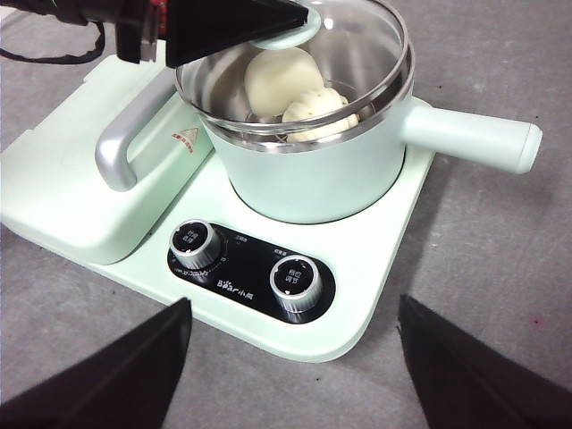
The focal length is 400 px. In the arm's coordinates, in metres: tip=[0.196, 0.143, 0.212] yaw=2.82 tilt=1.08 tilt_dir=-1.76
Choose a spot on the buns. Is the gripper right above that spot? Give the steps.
Buns: at (296, 92)
Spot straight below the gripper: below the picture
Error right in the picture ≈ -0.016 m
Error up in the picture ≈ 0.219 m
Picture right, in the arm's axes = (cos(yaw), sin(yaw)) = (cos(2.82), sin(2.82)) = (-0.949, 0.316)
Picture up, in the arm's axes = (-sin(yaw), cos(yaw)) = (-0.316, -0.949)
Move = error right × picture right + error up × picture up = -0.016 × (-0.949, 0.316) + 0.219 × (-0.316, -0.949) = (-0.054, -0.213) m
Target = tip + move = (0.196, 0.143) + (-0.054, -0.213) = (0.142, -0.070) m
Length of the move = √((-0.054)² + (-0.213)²) = 0.220 m
Lined up (within 0.02 m)? 0.220 ≥ 0.02, so no
